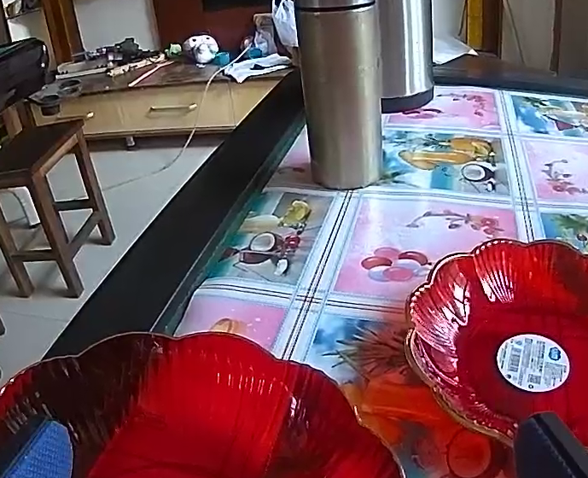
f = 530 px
Question: What is the depth value of the surface at x=493, y=13?
Answer: ~213 centimetres

Question: Is the camera more than 54 centimetres away from the surface at x=0, y=381?
Answer: yes

Question: The surface at x=203, y=307 and the surface at x=121, y=38: which of them is farther from the lens?
Answer: the surface at x=121, y=38

Question: The surface at x=498, y=296 is how far from the camera?
Answer: ~31 centimetres

Question: Please give distance of the surface at x=495, y=97 from the surface at x=493, y=13.
Answer: ~186 centimetres

Question: which one closer to camera, the surface at x=270, y=182 or the surface at x=495, y=97?
Answer: the surface at x=270, y=182

Question: If you measured straight from the surface at x=203, y=307 to the surface at x=121, y=38 with a ruler, what would you get?
Answer: ~281 centimetres

